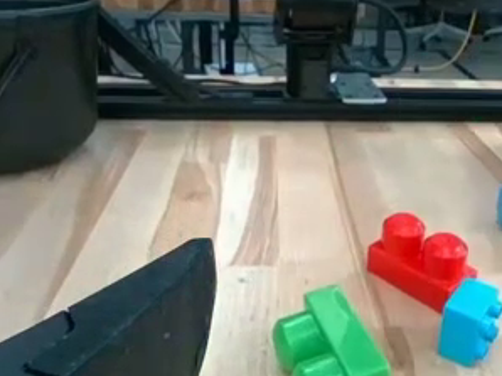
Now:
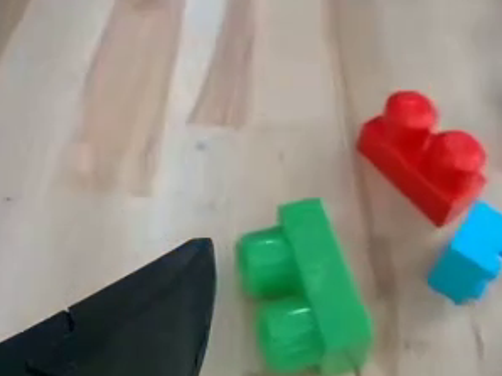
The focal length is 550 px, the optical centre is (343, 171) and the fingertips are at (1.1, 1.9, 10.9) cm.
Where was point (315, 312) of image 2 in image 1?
[342, 361]
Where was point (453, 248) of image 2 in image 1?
[449, 308]
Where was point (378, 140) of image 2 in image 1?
[380, 254]
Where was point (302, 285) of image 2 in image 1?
[329, 344]
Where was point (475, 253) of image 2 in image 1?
[468, 310]
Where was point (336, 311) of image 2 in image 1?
[356, 354]
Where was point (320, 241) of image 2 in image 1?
[340, 311]
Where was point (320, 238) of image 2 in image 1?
[339, 309]
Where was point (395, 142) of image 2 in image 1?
[394, 253]
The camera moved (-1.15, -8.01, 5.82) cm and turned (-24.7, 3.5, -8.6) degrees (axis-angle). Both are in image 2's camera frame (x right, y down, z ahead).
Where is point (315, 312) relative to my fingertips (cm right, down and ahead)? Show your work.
Same point in image 1: (342, 361)
Lens distortion: small
With the camera's turn undone = (342, 361) rotated by (24.7, -3.5, 8.6) degrees = (299, 113)
Parallax in y = 113 − 312 = -199 px
Pixels from centre = 113 − 171 = -58 px
Depth = (focal length × move down − pixels from centre × move ahead) / parallax = (550 × (-8.01) − (-58) × 5.82) / (-199) = (-4405.5 − (-337.56)) / (-199) = -4067.94 / (-199) = 20.4 cm
Right of the camera = (x − centre x) × depth / focal length = (315 − 343) × 20.4 / 550 = -1.0 cm
Down from the camera = (y − centre y) × depth / focal length = (312 − 171) × 20.4 / 550 = 5.2 cm
Offset = (right, down, depth) − fingertips = (-1.0, 5.2, 20.4) − (1.1, 1.9, 10.9) = (-2.1, 3.3, 9.5) cm
Is that point where the fingertips would close? no
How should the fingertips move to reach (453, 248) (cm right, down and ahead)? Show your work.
Same point in image 1: (449, 308)
Lens distortion: small
With the camera's turn undone = (449, 308) rotated by (24.7, -3.5, 8.6) degrees = (409, 79)
Parallax in y = 79 − 248 = -169 px
Pixels from centre = 79 − 171 = -92 px
Depth = (focal length × move down − pixels from centre × move ahead) / parallax = (550 × (-8.01) − (-92) × 5.82) / (-169) = (-4405.5 − (-535.44)) / (-169) = -3870.06 / (-169) = 22.9 cm
Right of the camera = (x − centre x) × depth / focal length = (453 − 343) × 22.9 / 550 = 4.6 cm
Down from the camera = (y − centre y) × depth / focal length = (248 − 171) × 22.9 / 550 = 3.2 cm
Offset = (right, down, depth) − fingertips = (4.6, 3.2, 22.9) − (1.1, 1.9, 10.9) = (3.5, 1.3, 12.0) cm
Is that point where the fingertips would close? no
